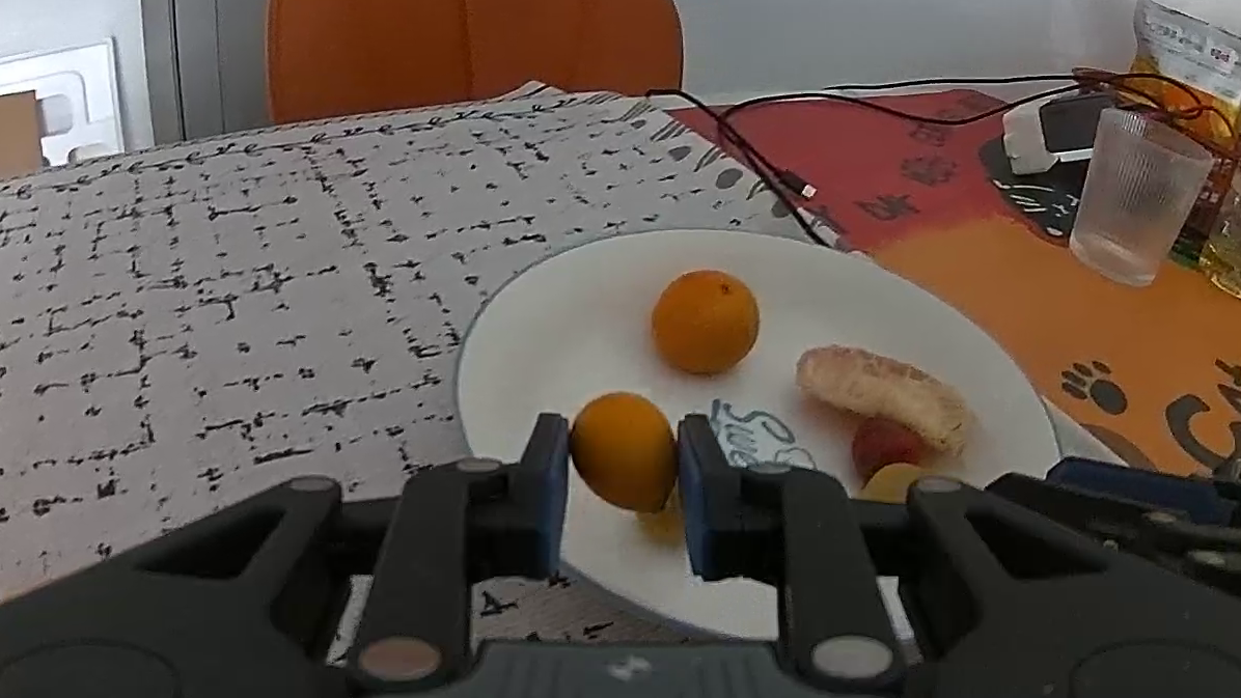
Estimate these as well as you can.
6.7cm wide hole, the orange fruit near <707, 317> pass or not yes
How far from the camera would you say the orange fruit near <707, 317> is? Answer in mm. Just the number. 286
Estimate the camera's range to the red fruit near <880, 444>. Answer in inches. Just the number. 9.8
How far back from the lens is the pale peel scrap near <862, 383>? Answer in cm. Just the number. 27.1
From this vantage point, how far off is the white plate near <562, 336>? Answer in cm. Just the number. 28.4
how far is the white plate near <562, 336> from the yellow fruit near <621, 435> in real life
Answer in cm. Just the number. 15.2
